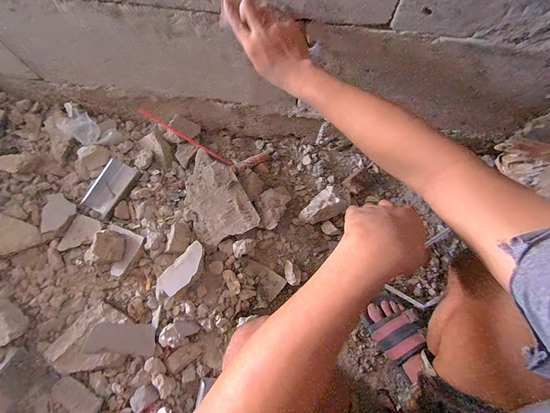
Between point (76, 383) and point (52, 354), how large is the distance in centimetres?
8.0

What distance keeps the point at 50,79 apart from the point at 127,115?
17.4 cm

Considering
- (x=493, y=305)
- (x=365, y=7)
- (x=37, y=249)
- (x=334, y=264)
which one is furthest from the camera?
(x=37, y=249)

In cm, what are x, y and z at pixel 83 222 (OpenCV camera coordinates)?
(-47.2, 3.8, 63.7)

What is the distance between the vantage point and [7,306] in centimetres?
56.1

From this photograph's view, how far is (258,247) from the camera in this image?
64.2 centimetres

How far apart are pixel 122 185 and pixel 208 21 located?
0.462 m

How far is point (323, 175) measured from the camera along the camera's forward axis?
0.714 meters

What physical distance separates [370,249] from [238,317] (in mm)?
474

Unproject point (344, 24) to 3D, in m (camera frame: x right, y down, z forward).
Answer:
(0.107, -0.277, 0.395)

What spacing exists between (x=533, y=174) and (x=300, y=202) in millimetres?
538

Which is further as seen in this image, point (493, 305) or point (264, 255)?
point (264, 255)

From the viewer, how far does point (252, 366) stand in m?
0.203

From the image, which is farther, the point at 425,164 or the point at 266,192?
the point at 266,192

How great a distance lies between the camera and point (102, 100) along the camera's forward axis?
675mm

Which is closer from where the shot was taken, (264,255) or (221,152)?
(264,255)

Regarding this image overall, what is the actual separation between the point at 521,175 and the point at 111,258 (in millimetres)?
974

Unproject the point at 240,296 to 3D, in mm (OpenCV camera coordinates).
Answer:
(-81, 211, 608)

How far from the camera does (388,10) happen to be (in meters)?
0.365

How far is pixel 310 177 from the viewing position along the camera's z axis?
0.718 m

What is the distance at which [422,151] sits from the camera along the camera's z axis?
0.939 ft

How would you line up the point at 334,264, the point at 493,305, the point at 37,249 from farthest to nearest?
the point at 37,249
the point at 493,305
the point at 334,264

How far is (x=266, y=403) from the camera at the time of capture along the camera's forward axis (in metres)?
0.193
